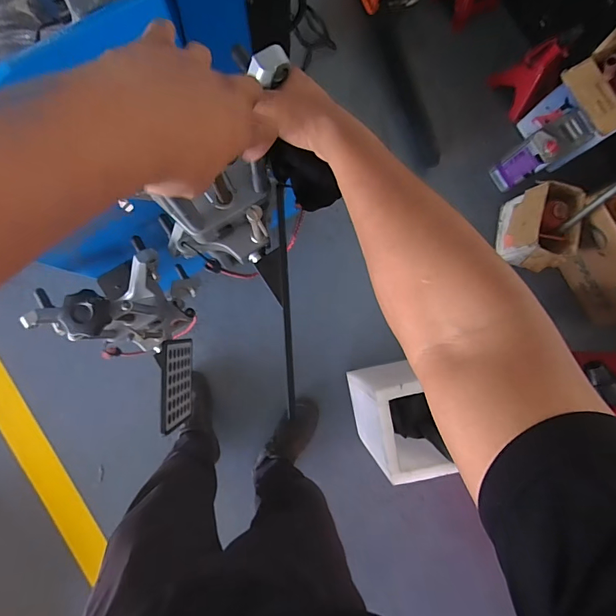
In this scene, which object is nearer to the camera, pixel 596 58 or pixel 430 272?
pixel 430 272

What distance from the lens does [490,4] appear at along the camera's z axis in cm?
127.0

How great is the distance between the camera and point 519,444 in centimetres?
19.4

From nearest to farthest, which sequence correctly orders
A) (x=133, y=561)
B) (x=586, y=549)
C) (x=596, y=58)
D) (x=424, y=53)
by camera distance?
(x=586, y=549), (x=133, y=561), (x=596, y=58), (x=424, y=53)

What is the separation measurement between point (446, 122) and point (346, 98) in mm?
354

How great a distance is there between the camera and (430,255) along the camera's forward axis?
0.27 metres

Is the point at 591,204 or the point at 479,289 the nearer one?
the point at 479,289

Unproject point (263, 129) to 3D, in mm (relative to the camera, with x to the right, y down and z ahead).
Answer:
(-32, -127, 279)

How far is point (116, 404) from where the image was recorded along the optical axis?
1.23 metres

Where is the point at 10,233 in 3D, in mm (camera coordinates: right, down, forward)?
(-109, -28, 145)

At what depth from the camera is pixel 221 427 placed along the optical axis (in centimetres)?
121.9

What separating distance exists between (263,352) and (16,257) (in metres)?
1.09

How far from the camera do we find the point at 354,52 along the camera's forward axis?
1345 millimetres

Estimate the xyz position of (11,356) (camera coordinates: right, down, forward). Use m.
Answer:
(-0.876, 0.143, 1.161)

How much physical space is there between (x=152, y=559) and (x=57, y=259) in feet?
1.76

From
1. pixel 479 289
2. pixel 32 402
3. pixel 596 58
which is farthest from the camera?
pixel 32 402

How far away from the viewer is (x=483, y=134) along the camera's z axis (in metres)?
1.33

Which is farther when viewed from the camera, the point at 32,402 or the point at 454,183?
the point at 454,183

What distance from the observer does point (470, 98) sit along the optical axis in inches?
53.54

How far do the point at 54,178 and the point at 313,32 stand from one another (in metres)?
1.42

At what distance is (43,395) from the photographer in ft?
3.90

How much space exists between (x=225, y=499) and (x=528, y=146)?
4.479ft

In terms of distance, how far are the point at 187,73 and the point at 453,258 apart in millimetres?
195
